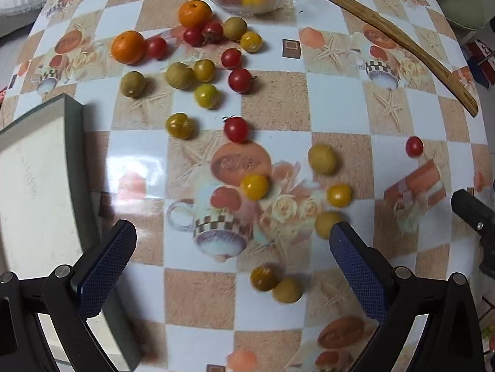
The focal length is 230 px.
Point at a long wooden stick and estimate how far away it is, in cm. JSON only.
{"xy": [356, 8], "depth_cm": 22.8}
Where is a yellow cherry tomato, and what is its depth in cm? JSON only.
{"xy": [255, 186], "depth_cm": 18.4}
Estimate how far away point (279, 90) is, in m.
0.217
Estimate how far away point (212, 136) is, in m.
0.210
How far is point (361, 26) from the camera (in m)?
0.232
